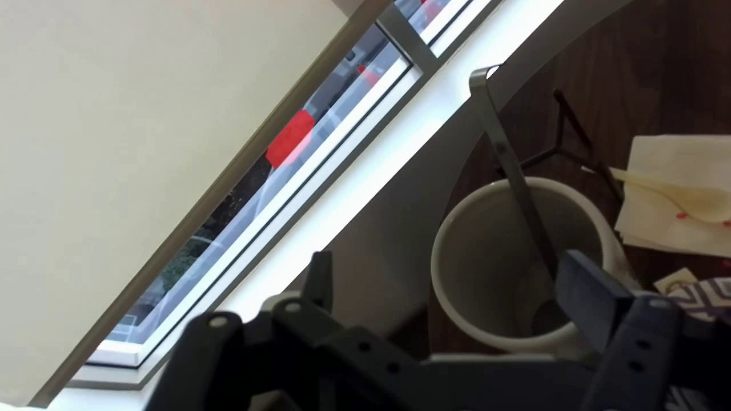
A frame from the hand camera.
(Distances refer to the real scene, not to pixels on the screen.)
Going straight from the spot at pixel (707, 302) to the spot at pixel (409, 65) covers 80 centimetres.
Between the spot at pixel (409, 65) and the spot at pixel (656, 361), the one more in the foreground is the spot at pixel (656, 361).
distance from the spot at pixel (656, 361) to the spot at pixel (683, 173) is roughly 42 centimetres
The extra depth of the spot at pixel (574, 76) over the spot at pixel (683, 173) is 12 centimetres.
